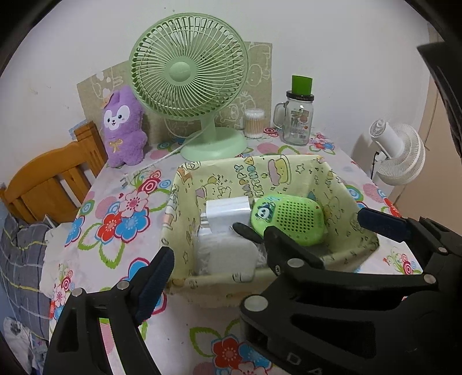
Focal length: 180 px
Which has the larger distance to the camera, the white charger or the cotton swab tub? The cotton swab tub
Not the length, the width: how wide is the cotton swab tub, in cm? ~5.7 cm
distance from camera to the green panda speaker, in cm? ~20.7 cm
